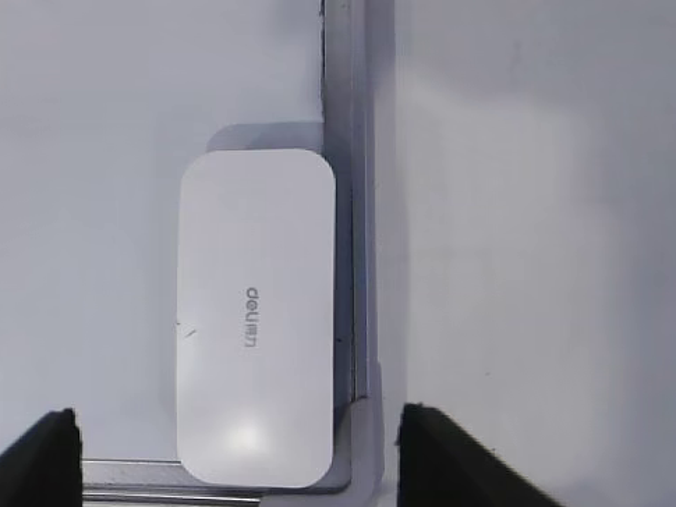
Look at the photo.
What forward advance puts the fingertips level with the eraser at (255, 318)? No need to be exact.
Close to 0.14 meters.
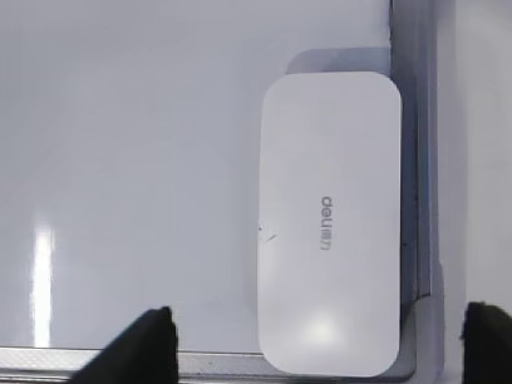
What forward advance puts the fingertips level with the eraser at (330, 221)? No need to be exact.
Close to 0.14 meters.
